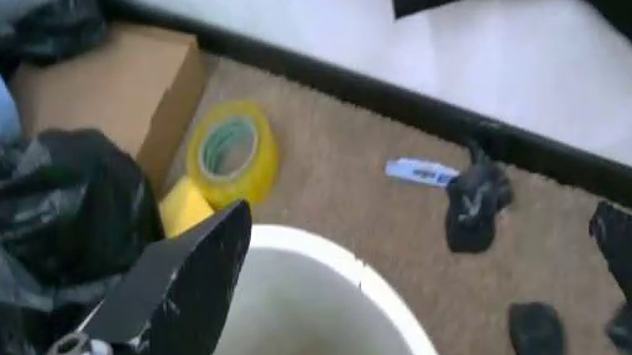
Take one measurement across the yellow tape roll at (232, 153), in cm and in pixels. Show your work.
True size ~ 12.7 cm
Edge pixels: (186, 160), (276, 148)
Size in pixels = sqrt((276 - 186)**2 + (160 - 148)**2) = 91 px
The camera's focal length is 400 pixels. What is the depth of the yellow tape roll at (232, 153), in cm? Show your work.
Depth = focal length * true size / size in pixels = 400 * 12.7 / 91 = 55.8 cm
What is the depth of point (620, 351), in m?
0.434
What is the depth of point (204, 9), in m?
0.620
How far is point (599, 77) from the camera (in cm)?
39.8
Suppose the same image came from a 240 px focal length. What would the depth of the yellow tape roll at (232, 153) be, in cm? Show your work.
Depth = focal length * true size / size in pixels = 240 * 12.7 / 91 = 33.5 cm
